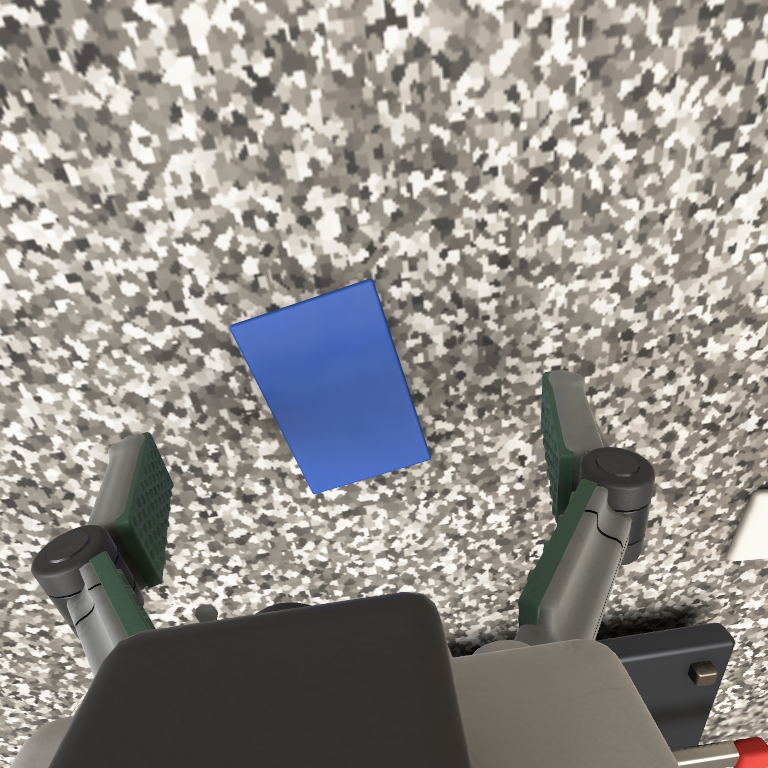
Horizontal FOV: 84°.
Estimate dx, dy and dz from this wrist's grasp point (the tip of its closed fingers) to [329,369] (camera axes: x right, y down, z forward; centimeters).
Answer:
(-1.1, -2.3, 2.1)

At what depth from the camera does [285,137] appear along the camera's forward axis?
0.143m

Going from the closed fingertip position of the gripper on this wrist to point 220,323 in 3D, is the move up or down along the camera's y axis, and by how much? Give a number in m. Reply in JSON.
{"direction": "up", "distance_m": 0.041}

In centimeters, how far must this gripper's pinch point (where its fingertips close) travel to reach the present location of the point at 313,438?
4.1

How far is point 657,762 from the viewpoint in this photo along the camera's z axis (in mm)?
43

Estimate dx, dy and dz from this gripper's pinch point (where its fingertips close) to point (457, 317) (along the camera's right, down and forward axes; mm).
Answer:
(42, -44, 18)

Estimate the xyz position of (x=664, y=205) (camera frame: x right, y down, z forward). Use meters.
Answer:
(0.106, -0.068, 0.162)

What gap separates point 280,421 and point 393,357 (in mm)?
57

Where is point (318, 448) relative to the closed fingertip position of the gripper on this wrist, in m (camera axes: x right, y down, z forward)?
(-0.018, 0.013, 0.037)

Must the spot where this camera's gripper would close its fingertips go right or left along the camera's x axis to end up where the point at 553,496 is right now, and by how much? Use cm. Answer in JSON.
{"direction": "right", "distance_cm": 5.9}

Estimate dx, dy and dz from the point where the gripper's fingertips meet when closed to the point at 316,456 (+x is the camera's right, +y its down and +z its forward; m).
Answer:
(-0.019, 0.017, 0.039)

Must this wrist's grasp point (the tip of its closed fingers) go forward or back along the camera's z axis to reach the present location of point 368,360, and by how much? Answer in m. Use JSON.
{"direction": "forward", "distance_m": 0.020}

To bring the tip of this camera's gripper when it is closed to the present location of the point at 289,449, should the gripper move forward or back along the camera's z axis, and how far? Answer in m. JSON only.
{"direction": "forward", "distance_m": 0.040}

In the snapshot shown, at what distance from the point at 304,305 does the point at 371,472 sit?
0.278 feet

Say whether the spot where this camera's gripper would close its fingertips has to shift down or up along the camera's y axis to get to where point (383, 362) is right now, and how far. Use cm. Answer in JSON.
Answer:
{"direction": "up", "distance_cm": 2.6}

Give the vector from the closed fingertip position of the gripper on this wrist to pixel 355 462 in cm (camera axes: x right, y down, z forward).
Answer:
(-0.2, 2.0, 4.2)

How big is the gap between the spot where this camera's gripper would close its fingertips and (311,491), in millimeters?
64

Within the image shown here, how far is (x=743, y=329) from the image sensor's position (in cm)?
18.7

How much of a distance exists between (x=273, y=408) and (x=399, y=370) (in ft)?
0.186

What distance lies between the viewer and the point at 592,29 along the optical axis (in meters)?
0.136
